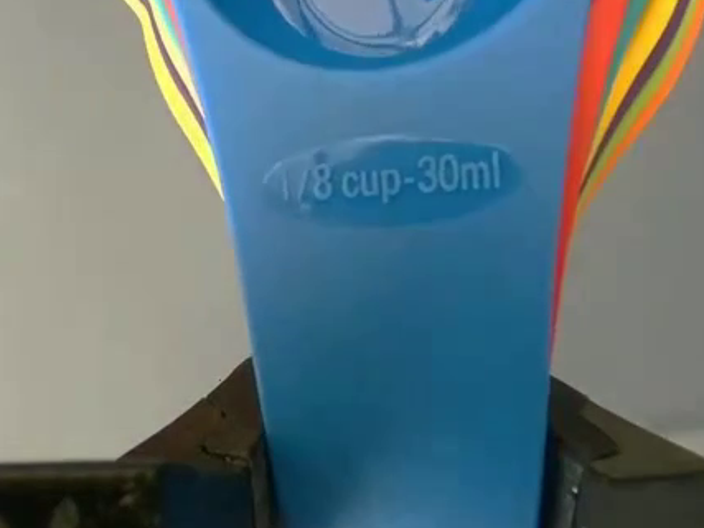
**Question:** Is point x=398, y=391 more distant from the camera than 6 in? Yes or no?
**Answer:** no

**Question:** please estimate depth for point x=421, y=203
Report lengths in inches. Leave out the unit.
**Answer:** 2.3

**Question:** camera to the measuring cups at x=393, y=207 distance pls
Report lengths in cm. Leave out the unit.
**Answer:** 5.9

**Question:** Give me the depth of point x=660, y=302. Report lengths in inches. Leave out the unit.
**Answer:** 8.9

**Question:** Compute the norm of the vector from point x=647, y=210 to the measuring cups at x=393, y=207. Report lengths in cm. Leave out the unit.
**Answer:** 20.3

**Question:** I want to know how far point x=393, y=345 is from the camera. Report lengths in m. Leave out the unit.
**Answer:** 0.064

